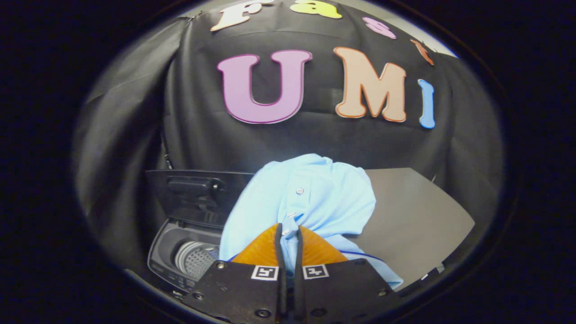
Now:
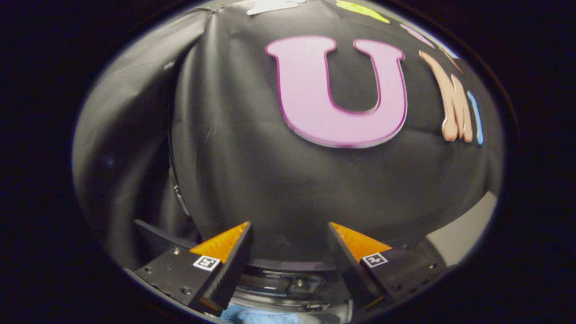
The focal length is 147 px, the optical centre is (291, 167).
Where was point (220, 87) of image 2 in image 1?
[192, 92]
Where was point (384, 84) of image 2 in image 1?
[289, 82]
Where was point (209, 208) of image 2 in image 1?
[187, 166]
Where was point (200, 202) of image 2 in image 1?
[182, 163]
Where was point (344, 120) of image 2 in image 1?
[259, 108]
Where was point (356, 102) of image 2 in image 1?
[267, 97]
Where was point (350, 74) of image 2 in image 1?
[265, 79]
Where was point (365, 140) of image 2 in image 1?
[273, 119]
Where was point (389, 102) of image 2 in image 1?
[291, 94]
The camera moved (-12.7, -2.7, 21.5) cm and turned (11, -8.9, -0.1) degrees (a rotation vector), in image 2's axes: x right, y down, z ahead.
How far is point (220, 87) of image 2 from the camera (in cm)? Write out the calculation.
Same point in image 1: (192, 92)
Lens distortion: too large to triangulate
Estimated depth ≈ 24.0 cm
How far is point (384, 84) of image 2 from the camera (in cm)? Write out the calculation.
Same point in image 1: (289, 82)
Lens distortion: too large to triangulate
Estimated depth ≈ 20.0 cm
